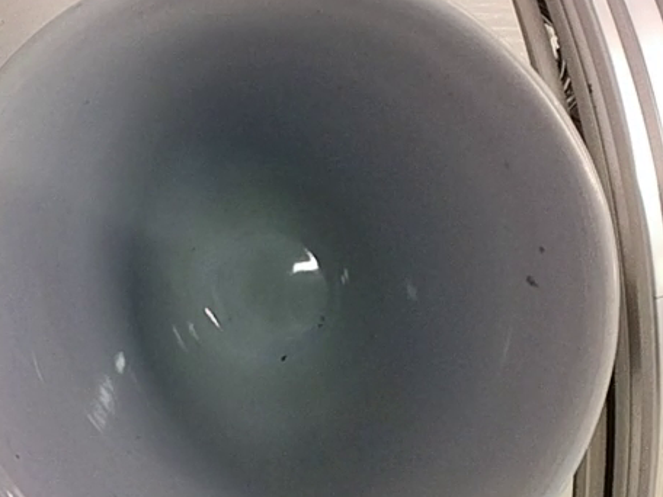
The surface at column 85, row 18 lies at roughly 0.051 m from the camera.
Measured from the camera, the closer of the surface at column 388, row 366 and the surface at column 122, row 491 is the surface at column 122, row 491.
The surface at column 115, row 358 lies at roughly 0.086 m from the camera.
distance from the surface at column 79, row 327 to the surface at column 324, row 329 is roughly 0.063 m
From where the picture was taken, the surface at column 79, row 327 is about 0.076 m away.
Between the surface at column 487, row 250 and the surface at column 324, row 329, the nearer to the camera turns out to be the surface at column 487, row 250.
